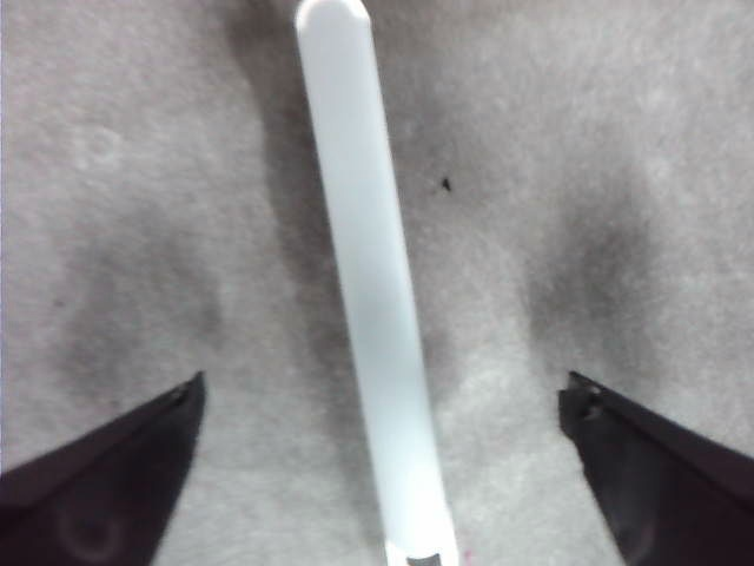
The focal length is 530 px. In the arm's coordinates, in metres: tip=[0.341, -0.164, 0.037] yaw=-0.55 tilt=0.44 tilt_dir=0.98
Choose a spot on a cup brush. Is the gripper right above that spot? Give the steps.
Cup brush: at (370, 330)
Spot straight below the gripper: (384, 384)
Gap right in the picture ~ -0.004 m
Gap up in the picture ~ 0.014 m
Picture right, in the arm's axes = (cos(yaw), sin(yaw)) = (cos(-0.55), sin(-0.55)) = (0.853, -0.523)
Picture up, in the arm's axes = (-sin(yaw), cos(yaw)) = (0.523, 0.853)
Move = gap right * picture right + gap up * picture up = -0.004 * (0.853, -0.523) + 0.014 * (0.523, 0.853) = (0.004, 0.014) m
Target = tip + move = (0.341, -0.164) + (0.004, 0.014) = (0.345, -0.150) m
Length of the move = sqrt(0.004**2 + 0.014**2) = 0.015 m
Lined up (within 0.02 m)? 0.015 < 0.02, so yes
